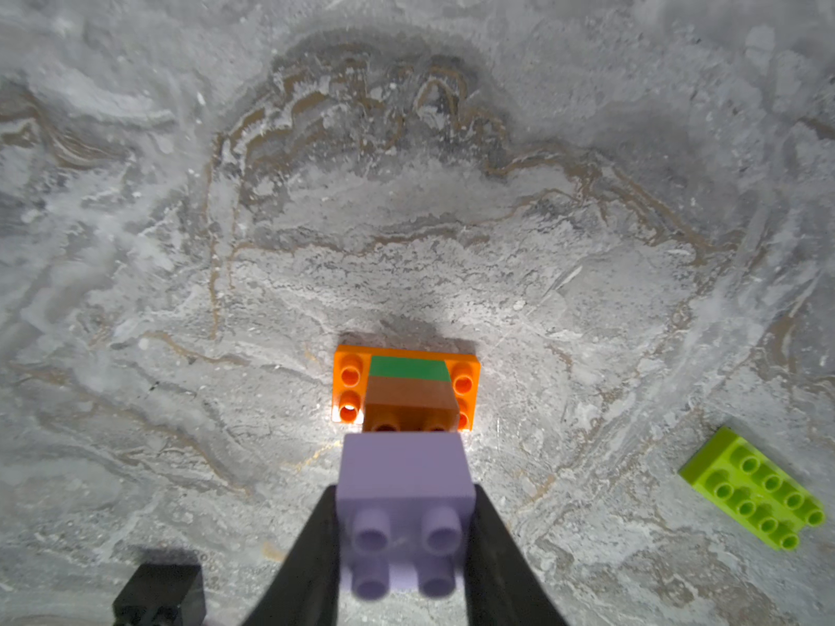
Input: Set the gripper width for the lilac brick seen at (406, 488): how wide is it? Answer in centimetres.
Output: approximately 3.0 cm
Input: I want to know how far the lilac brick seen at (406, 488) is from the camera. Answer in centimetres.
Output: approximately 7.9 cm
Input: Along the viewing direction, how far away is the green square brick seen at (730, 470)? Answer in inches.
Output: approximately 6.6 in
